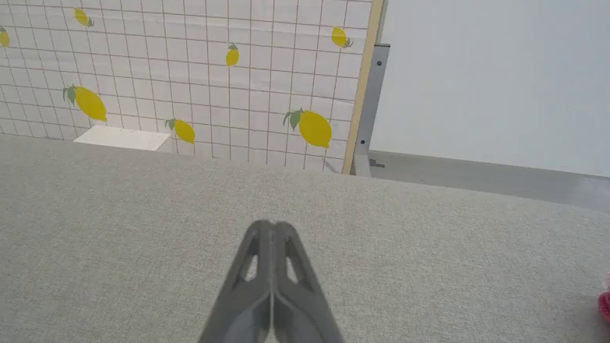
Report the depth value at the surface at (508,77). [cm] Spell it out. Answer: One hundred five centimetres.
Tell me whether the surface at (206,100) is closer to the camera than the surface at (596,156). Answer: Yes.
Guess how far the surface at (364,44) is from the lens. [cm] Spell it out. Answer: Eighty-six centimetres.
